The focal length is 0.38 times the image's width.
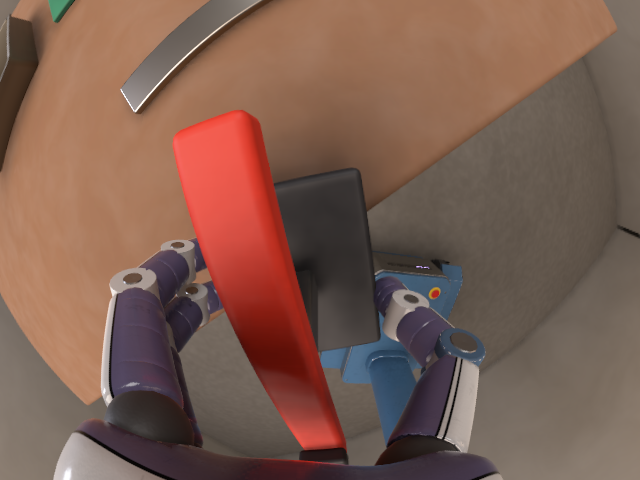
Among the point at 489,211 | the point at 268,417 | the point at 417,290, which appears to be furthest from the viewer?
the point at 268,417

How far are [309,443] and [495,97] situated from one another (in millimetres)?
232

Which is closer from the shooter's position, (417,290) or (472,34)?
(472,34)

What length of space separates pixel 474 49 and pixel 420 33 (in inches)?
1.74

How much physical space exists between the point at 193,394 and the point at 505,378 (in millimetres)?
2259

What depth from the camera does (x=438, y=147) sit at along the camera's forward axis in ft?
0.447

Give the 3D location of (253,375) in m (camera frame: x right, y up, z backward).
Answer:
(-0.399, -0.814, -1.270)

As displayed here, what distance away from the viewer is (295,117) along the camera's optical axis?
13.0cm

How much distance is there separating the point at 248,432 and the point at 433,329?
7.391 feet

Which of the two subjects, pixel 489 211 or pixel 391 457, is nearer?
pixel 391 457

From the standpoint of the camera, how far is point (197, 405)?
142.0 centimetres

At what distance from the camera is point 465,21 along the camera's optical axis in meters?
0.103

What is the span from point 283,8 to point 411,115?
110 millimetres

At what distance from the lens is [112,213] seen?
0.144 meters

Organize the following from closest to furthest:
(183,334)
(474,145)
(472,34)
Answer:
(183,334) < (472,34) < (474,145)

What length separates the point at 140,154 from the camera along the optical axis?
0.132 meters

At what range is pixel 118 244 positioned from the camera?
153 millimetres

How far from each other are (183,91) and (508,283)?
1590 mm

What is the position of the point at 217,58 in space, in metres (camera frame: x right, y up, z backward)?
(-0.065, 0.115, -0.114)

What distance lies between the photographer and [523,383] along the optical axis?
40.85 inches

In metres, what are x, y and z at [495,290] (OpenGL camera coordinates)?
(1.004, -0.289, -1.122)

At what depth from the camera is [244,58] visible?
0.116m

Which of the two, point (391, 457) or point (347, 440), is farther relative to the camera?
point (347, 440)
